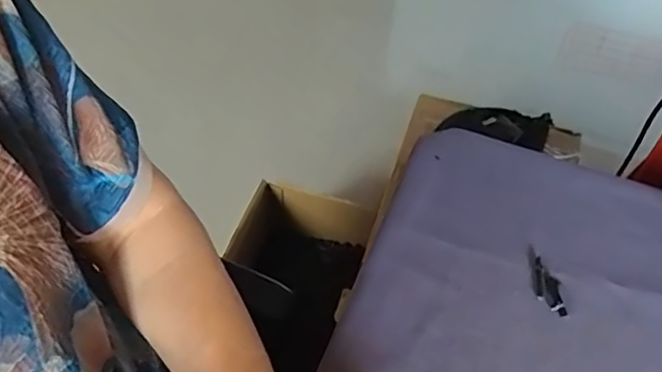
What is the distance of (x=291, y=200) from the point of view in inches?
38.97

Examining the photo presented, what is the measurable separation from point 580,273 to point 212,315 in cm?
28.7

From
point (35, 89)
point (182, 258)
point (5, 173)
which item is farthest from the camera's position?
point (182, 258)

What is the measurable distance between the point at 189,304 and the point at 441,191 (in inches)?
9.80

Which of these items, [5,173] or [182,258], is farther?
[182,258]

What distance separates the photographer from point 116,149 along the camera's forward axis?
32.1cm

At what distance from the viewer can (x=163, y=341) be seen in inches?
14.19

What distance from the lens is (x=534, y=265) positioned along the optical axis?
455 millimetres

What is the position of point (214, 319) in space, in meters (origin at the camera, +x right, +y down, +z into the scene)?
(-0.071, 0.081, 0.351)

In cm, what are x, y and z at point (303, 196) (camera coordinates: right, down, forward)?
(-4.6, 1.8, 97.5)

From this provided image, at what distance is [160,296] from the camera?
352 millimetres

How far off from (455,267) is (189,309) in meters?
0.21

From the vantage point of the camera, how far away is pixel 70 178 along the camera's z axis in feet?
0.97

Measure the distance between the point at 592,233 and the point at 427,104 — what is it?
61.2 centimetres

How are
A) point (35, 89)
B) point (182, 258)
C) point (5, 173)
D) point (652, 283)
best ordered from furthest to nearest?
point (652, 283) > point (182, 258) > point (35, 89) > point (5, 173)

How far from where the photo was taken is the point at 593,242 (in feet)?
1.54

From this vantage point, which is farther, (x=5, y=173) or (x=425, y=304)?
(x=425, y=304)

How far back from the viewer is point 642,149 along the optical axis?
679mm

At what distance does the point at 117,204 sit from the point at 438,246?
0.25 m

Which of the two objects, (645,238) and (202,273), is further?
(645,238)

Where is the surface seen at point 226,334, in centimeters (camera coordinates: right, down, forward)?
(-6.3, 9.0, 35.0)

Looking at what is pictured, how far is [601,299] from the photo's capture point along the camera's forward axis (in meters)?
0.45

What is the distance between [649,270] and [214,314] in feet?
1.12
